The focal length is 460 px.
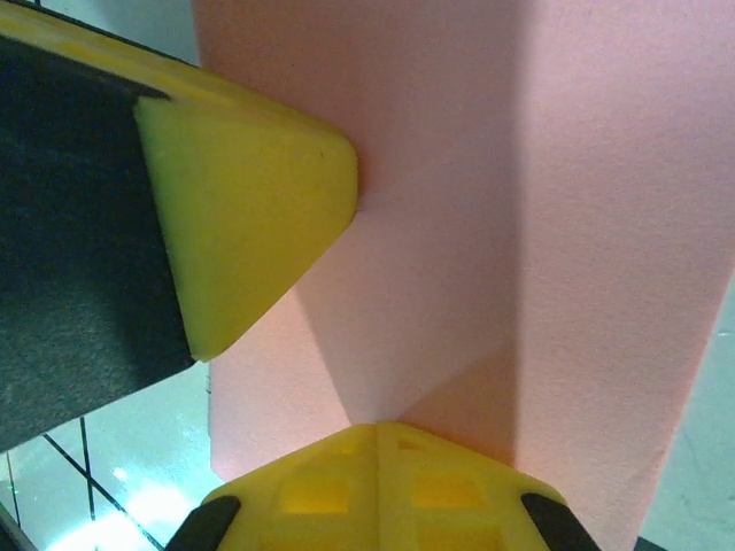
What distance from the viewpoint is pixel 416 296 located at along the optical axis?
82mm

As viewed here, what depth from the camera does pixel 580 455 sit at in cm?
7.1

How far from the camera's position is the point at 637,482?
0.067 metres

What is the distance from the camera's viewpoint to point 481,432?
0.080 m

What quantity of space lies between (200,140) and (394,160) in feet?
0.122

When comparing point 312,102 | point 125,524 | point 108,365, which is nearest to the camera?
point 108,365

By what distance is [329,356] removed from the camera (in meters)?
0.097

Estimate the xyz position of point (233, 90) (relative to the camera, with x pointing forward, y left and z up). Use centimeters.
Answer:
(7.7, 2.3, 3.2)

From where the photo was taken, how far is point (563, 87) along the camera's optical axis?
2.43 inches

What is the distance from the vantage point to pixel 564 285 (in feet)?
0.220

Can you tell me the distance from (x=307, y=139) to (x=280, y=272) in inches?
0.79

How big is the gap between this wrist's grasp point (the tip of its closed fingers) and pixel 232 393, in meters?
0.047

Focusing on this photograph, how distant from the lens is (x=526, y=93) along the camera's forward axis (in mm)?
64

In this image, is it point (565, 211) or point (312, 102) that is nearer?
point (565, 211)

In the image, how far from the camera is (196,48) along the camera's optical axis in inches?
3.97

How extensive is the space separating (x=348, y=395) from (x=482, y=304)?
38 millimetres

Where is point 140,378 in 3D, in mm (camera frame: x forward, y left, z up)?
(60, 30, -13)

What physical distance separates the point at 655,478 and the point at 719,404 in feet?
0.048

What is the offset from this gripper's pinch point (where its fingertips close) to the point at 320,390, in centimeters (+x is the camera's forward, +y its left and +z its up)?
(0.8, 1.2, 1.0)

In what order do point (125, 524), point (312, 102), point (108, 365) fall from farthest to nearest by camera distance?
point (125, 524) > point (312, 102) > point (108, 365)

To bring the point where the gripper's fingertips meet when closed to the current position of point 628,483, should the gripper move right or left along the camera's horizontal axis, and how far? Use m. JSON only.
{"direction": "right", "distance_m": 0.037}

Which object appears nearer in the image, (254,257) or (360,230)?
(254,257)

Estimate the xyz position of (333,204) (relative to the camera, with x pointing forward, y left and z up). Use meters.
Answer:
(0.076, 0.006, 0.013)

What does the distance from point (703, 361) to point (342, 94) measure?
7.0cm

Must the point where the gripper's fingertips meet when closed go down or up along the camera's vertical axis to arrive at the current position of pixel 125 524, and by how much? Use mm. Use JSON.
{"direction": "down", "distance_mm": 64}

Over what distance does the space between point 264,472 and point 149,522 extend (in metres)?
0.132
